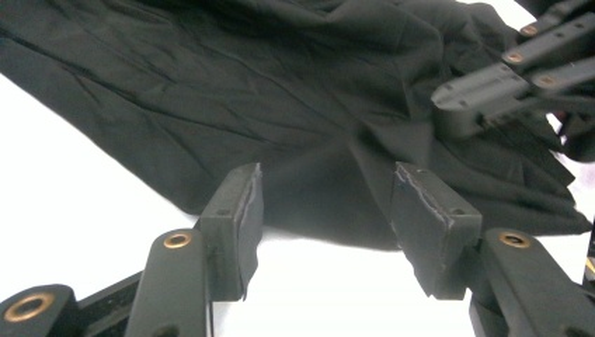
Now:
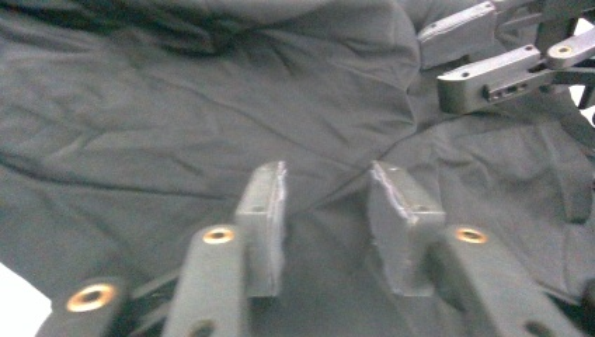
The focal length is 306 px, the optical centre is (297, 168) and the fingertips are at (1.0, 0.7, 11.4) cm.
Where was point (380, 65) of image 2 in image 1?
[386, 60]
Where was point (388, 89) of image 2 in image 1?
[389, 78]
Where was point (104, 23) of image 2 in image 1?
[179, 5]
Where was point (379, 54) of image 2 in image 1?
[387, 52]
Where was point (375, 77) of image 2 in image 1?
[380, 69]
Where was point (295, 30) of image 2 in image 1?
[322, 32]
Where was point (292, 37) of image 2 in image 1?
[319, 36]
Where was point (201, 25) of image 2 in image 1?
[251, 18]
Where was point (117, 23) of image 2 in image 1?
[188, 5]
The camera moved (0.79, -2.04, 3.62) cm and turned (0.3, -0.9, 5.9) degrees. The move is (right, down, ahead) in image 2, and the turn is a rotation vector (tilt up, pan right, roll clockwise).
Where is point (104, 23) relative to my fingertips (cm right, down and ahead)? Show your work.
Same point in image 1: (179, 5)
Lens distortion: small
With the camera's turn undone = (179, 5) rotated by (-0.3, 0.9, -5.9) degrees = (169, 21)
Shift in x = 169 - 104 = 65 px
Pixels from centre = 169 - 297 = -128 px
Depth = (focal length × move right - pixels from centre × move ahead) / shift = (306 × 0.79 - (-128) × 3.62) / 65 = (241.74 - (-463.36)) / 65 = 705.1 / 65 = 10.8 cm
Right of the camera = (x - centre x) × depth / focal length = (104 - 297) × 10.8 / 306 = -6.8 cm
Down from the camera = (y - centre y) × depth / focal length = (23 - 168) × 10.8 / 306 = -5.1 cm
Offset = (right, down, depth) - fingertips = (-6.8, -5.1, 10.8) - (1.0, 0.7, 11.4) = (-7.8, -5.8, -0.6) cm
Would the fingertips close on that exact spot? no
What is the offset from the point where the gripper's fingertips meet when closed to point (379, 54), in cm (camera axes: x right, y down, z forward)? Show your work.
Same point in image 1: (387, 52)
Lens distortion: small
With the camera's turn undone = (387, 52) rotated by (-0.3, 0.9, -5.9) degrees = (380, 44)
Shift in y = 44 - 54 = -10 px
Pixels from centre = 44 - 168 = -124 px
Depth = (focal length × move down - pixels from centre × move ahead) / shift = (306 × (-2.04) - (-124) × 3.62) / (-10) = (-624.24 - (-448.88)) / (-10) = -175.36 / (-10) = 17.5 cm
Right of the camera = (x - centre x) × depth / focal length = (379 - 297) × 17.5 / 306 = 4.7 cm
Down from the camera = (y - centre y) × depth / focal length = (54 - 168) × 17.5 / 306 = -6.5 cm
Offset = (right, down, depth) - fingertips = (4.7, -6.5, 17.5) - (1.0, 0.7, 11.4) = (3.7, -7.2, 6.1) cm
Would the fingertips close on that exact spot? no
